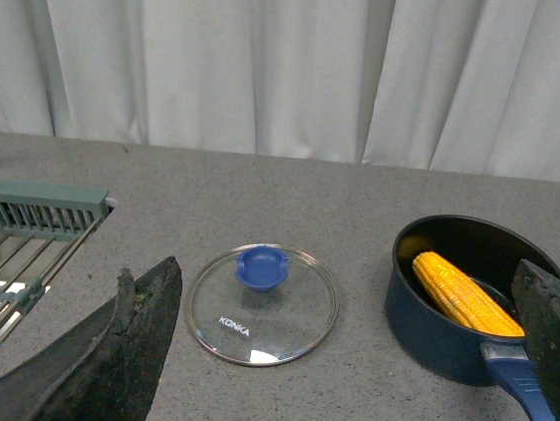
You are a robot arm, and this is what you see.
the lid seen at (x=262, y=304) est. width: 6.6 inches
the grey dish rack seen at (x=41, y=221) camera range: 24.8 inches
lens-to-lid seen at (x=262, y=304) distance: 17.5 inches
